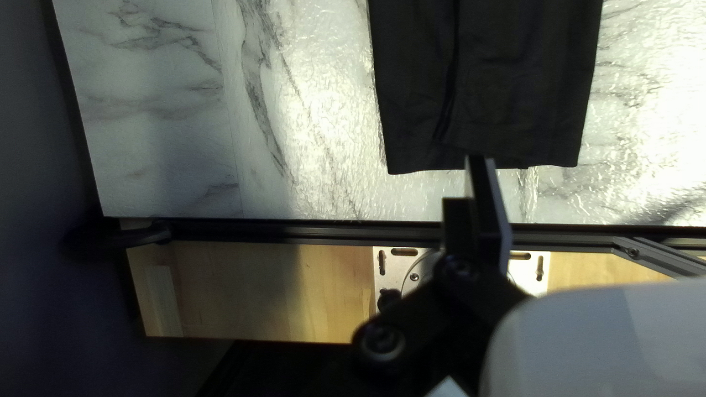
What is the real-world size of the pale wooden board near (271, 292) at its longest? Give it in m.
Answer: approximately 0.280 meters
